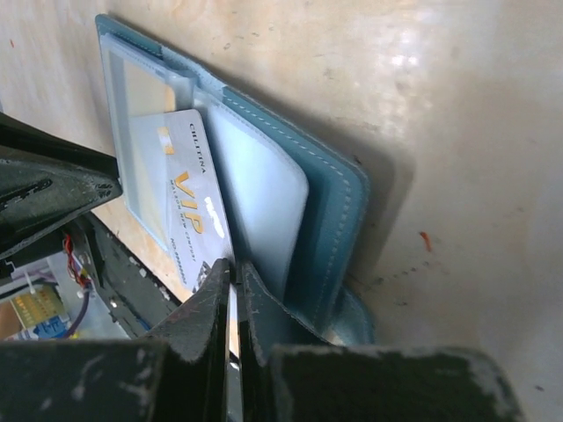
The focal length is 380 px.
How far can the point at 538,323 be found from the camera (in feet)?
0.263

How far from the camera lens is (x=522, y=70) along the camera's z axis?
0.068 m

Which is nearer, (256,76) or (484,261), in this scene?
(484,261)

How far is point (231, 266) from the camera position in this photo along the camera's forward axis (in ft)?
0.443

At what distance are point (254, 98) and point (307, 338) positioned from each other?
7.4 cm

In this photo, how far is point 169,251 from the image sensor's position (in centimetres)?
19.1

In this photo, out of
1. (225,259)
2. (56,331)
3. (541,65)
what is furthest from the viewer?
(56,331)

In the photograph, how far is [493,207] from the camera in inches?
3.10

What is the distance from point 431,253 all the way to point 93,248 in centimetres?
32.5

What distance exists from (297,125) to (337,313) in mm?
59

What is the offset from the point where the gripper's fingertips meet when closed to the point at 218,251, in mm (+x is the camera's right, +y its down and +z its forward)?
(-7, -5, 0)

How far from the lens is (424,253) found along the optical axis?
0.308ft

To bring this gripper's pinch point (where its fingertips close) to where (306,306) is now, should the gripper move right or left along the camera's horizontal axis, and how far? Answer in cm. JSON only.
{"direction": "right", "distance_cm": 2.6}

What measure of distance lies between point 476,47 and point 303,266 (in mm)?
73

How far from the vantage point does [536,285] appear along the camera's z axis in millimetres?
78

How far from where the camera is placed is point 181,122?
134 mm

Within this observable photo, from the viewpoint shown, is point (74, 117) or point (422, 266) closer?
point (422, 266)

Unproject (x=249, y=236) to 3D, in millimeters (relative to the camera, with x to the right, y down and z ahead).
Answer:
(-11, 9, 131)

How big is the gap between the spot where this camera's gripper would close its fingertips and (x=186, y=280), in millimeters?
42

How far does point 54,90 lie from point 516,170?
12.50 inches

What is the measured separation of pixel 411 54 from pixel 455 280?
0.051 meters

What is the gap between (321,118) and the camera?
0.102m

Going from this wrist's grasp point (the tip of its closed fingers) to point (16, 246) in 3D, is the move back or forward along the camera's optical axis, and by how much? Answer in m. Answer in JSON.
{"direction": "forward", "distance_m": 0.037}

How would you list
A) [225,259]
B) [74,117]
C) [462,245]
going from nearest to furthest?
[462,245] < [225,259] < [74,117]

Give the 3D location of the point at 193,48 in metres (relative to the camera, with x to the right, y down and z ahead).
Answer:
(-0.031, -0.058, 0.133)

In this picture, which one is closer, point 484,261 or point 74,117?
point 484,261

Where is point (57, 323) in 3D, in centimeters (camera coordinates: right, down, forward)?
(-43.4, 21.8, 69.5)
